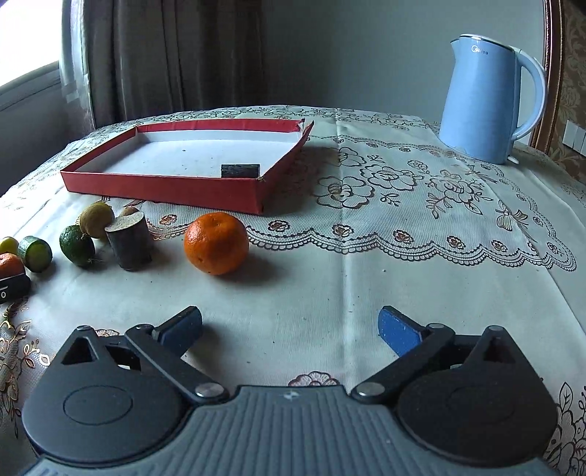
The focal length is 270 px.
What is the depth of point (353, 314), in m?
0.156
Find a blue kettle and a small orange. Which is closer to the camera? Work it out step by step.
Blue kettle: pixel (487, 99), depth ≈ 32.4 cm
Small orange: pixel (216, 244), depth ≈ 16.4 cm
Depths: 16.4 < 32.4
Closer: small orange
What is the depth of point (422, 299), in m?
0.163
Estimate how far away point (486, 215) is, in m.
0.241
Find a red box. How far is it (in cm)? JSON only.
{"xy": [165, 189], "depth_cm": 23.9}
